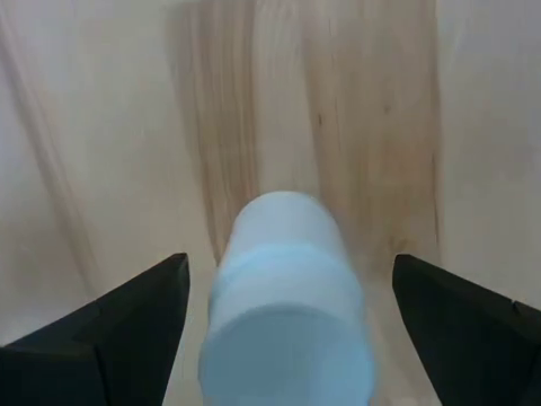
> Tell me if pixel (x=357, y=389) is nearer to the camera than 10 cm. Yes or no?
yes
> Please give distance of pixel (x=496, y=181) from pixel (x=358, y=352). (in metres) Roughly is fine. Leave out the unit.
0.14
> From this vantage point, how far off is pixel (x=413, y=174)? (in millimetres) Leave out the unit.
169
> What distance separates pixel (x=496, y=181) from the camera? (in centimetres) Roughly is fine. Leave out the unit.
17
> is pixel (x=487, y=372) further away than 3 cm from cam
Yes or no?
yes
